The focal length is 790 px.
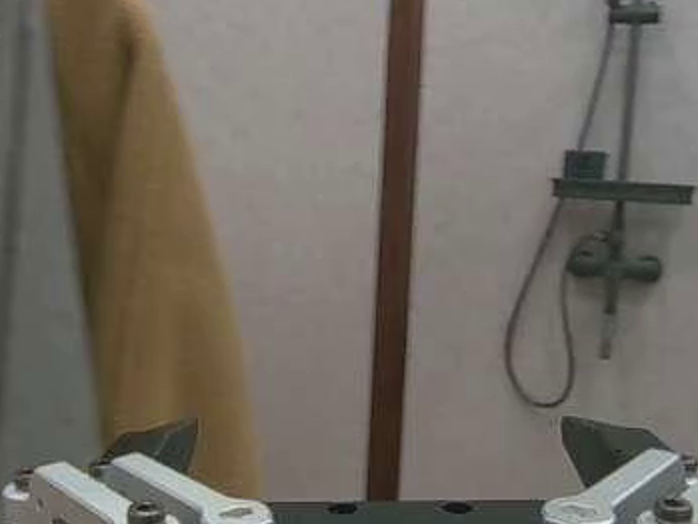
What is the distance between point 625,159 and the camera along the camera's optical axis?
1.657 metres

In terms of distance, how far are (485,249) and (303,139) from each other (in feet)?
1.703

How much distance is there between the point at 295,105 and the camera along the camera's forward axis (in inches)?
76.42

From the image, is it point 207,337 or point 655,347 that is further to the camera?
point 655,347

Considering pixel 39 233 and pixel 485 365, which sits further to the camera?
pixel 485 365

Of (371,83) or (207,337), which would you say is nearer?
(207,337)

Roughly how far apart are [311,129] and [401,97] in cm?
93.4

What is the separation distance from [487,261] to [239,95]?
74.6 centimetres

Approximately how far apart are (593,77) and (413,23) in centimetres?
86.8

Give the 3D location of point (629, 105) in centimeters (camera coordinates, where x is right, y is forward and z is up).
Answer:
(58.2, 164.6, 32.7)

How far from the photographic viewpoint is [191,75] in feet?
6.629

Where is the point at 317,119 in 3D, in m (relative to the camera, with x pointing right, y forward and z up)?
(-0.079, 1.924, 0.348)

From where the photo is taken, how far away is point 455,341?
1.861 metres

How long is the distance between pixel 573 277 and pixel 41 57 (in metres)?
1.471

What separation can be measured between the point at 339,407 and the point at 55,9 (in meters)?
1.584

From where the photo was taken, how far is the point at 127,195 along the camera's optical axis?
1.600ft

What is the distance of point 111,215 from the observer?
1.604ft

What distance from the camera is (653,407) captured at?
1.732 metres

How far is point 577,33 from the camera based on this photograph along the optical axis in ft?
5.621

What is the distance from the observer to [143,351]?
19.11 inches

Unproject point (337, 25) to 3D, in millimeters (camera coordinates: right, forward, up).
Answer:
(-30, 1888, 568)
